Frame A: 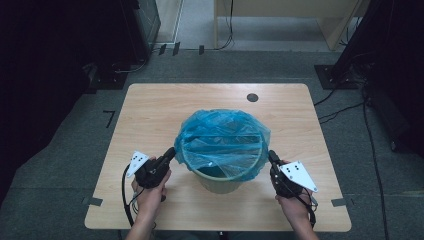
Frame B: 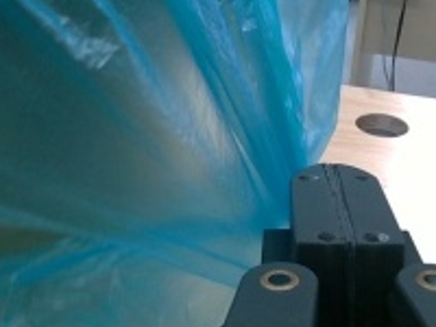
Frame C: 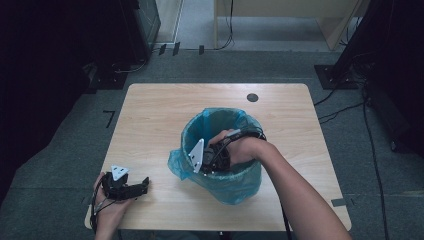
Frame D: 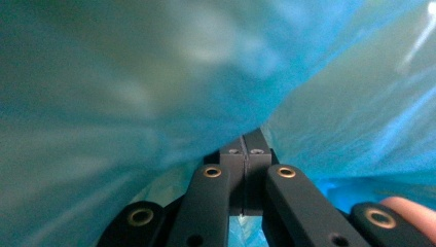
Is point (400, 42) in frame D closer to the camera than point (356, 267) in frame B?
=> no
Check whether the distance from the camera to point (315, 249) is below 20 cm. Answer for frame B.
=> yes
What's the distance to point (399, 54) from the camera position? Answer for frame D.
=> ~21.8 cm
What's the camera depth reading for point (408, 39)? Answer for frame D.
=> ~21.5 cm
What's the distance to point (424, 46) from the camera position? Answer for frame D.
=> ~21.4 cm
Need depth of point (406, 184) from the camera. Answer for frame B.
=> ~34.7 cm
